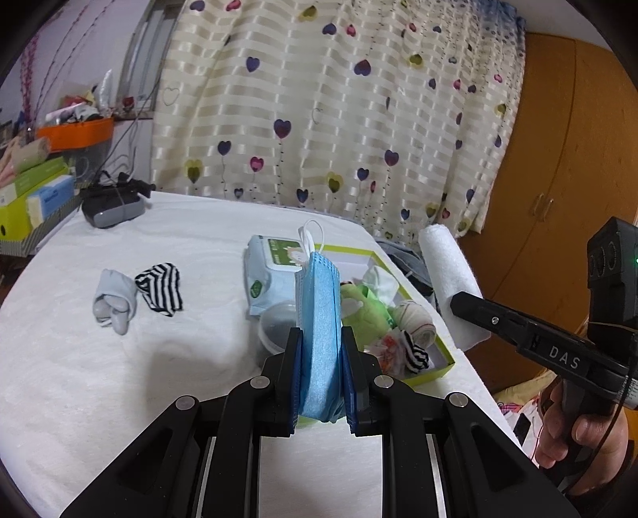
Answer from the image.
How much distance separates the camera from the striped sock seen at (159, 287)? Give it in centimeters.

26.3 cm

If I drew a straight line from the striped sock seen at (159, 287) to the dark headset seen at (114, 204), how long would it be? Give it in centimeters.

25.6 cm

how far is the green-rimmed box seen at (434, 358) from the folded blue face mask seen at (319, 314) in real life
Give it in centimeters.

28.7 cm

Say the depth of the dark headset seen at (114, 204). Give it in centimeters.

34.0 cm

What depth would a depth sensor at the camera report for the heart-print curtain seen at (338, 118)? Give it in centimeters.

68.6 cm

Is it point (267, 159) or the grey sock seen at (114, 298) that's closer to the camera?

The grey sock seen at (114, 298)

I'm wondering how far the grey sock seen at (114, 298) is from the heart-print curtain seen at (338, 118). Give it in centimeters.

77.0 cm

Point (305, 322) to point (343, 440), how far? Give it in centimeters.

17.2 cm

